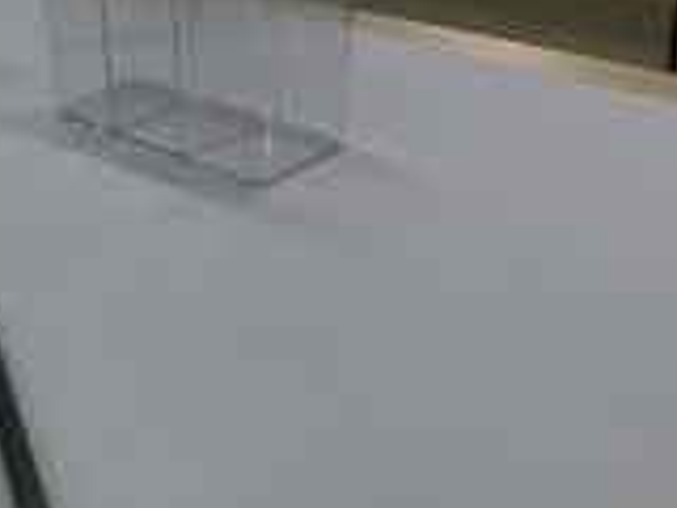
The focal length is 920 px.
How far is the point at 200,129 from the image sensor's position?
35.5 cm

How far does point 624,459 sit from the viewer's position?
0.231 metres

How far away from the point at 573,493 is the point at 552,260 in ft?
0.356

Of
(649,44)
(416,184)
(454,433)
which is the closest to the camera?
(454,433)

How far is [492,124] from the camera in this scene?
412mm

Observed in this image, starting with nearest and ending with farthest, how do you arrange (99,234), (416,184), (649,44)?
(99,234), (416,184), (649,44)

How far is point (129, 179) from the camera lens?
357 millimetres

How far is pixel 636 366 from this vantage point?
0.264 metres

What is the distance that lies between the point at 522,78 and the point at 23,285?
27.5 cm

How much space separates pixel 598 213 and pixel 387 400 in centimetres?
13.5

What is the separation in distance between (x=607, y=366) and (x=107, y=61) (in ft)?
0.750

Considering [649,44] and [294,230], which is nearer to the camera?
[294,230]

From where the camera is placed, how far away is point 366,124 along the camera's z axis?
40.9 cm

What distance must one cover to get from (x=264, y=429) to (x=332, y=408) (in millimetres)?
20

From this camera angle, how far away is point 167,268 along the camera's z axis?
0.300 meters

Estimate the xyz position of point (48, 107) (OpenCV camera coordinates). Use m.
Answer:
(-0.136, -0.069, 0.418)

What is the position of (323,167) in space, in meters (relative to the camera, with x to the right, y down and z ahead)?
(-0.007, -0.035, 0.369)

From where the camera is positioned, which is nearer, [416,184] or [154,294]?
[154,294]

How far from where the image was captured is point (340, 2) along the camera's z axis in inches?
13.85

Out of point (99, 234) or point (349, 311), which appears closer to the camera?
point (349, 311)

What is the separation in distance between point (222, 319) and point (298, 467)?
0.067m

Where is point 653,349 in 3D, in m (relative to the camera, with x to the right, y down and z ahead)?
(0.087, 0.027, 0.271)

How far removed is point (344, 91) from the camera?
1.227 feet
